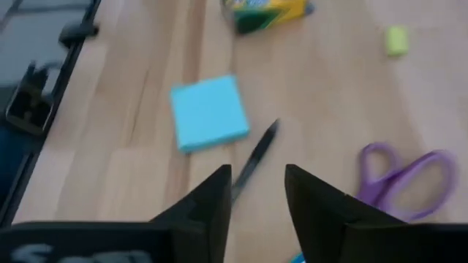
Operator: Looking from the camera, where would a wedge on the black pen located at x=254, y=155 stop it from drifting sideways into the scissors located at x=402, y=175, right or left? Format: JSON
Robot: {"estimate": "right"}
Operator: If this photo were flipped top to bottom, would the black pen located at x=254, y=155 appear to the right or left of the scissors located at x=402, y=175? Format: JSON
Robot: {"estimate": "left"}
